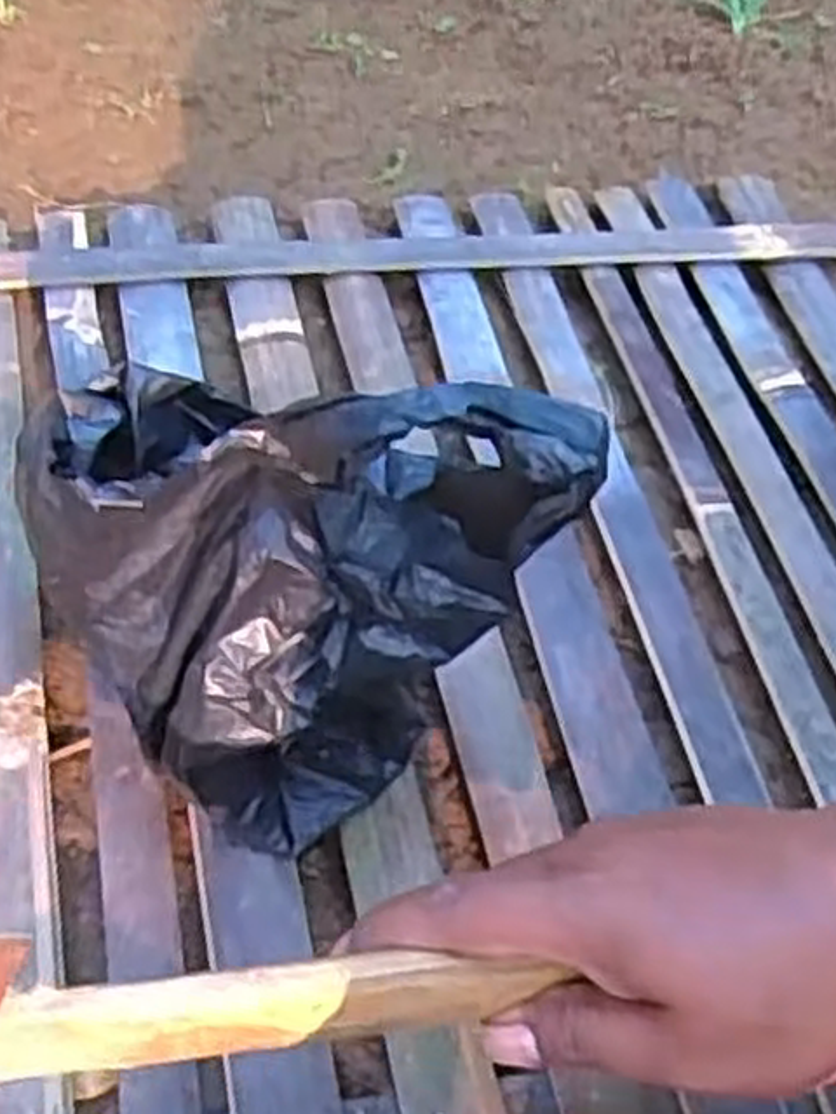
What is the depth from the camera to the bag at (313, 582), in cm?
45.2
